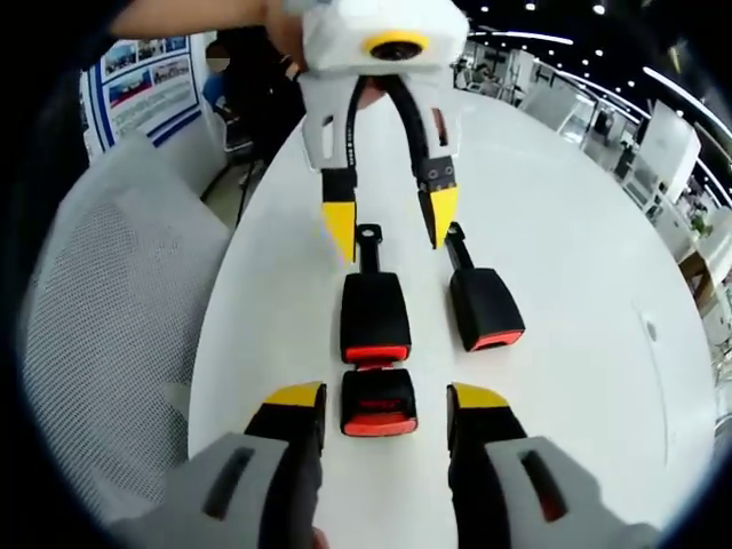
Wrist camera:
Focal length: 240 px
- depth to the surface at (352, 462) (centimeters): 13.3
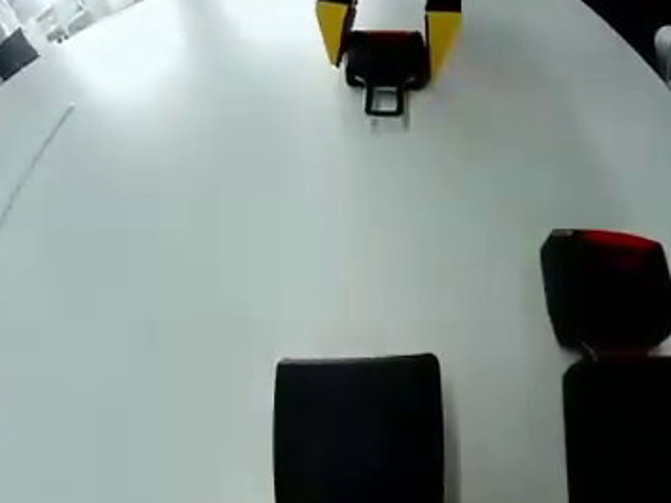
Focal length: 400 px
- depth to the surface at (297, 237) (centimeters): 17.4
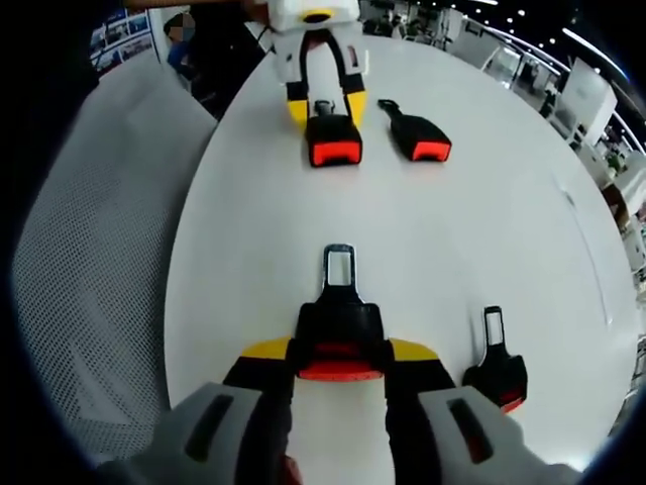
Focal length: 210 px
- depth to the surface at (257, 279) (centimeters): 14.7
